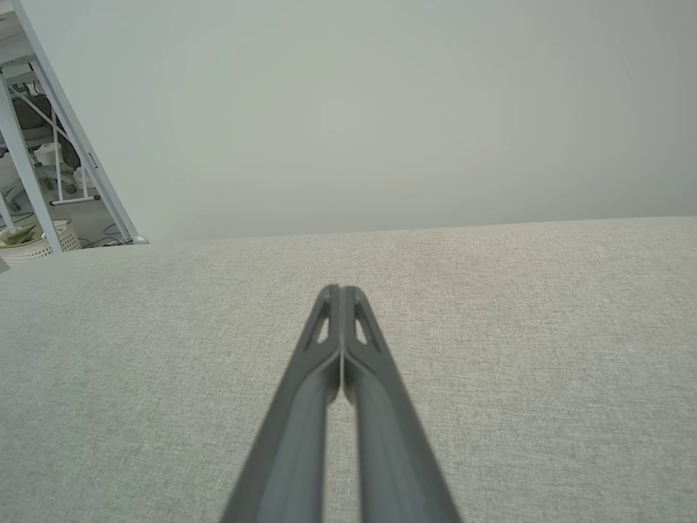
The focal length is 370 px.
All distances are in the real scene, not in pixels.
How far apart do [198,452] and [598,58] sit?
601mm

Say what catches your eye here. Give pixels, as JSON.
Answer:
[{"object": "white basket", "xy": [38, 246]}]

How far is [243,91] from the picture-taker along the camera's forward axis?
1.982 ft

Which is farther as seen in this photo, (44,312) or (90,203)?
(90,203)

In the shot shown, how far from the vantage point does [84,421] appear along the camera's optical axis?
25.2 cm

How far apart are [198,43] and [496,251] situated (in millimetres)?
565

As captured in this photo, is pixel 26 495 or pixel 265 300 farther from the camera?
pixel 265 300

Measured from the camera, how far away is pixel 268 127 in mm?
630

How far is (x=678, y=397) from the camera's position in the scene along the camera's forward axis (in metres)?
0.211

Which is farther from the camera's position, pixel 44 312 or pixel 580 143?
pixel 580 143

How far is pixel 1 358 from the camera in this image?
0.331 metres

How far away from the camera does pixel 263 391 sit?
0.253 metres

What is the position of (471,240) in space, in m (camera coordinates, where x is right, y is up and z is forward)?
(0.131, 0.022, 0.399)

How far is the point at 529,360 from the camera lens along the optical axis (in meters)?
0.247

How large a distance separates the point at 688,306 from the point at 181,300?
1.415ft

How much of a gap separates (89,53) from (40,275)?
1.431 feet

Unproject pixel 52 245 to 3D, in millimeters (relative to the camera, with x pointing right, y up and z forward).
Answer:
(-1063, 56, 1228)

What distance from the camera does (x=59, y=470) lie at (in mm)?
223
